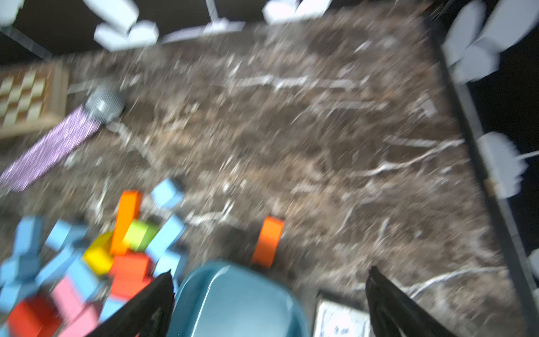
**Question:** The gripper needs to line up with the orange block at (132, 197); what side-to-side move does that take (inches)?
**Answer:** Looks like 9.2 inches left.

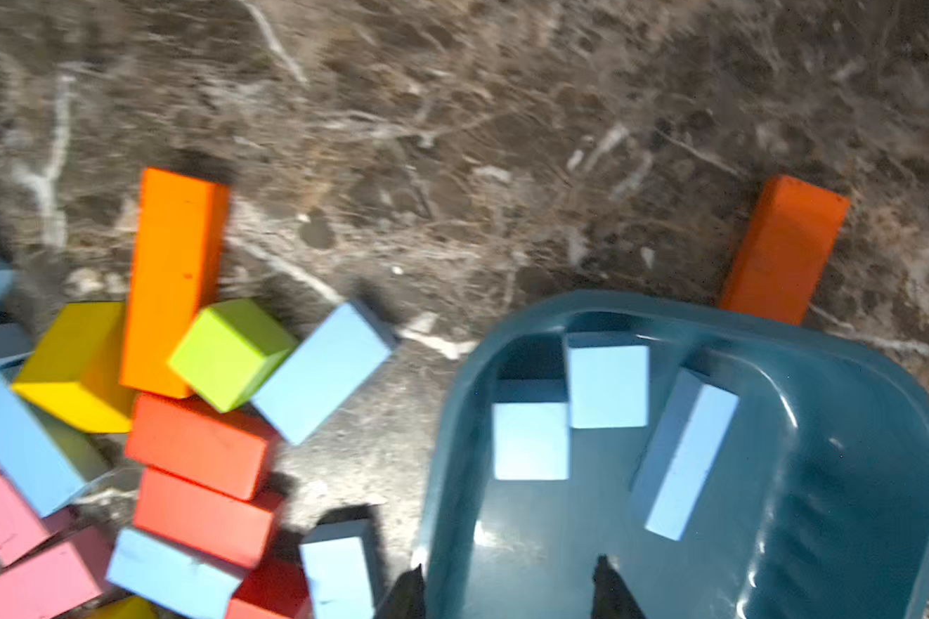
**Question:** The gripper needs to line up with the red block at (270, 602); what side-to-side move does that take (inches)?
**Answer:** Looks like 4.1 inches left.

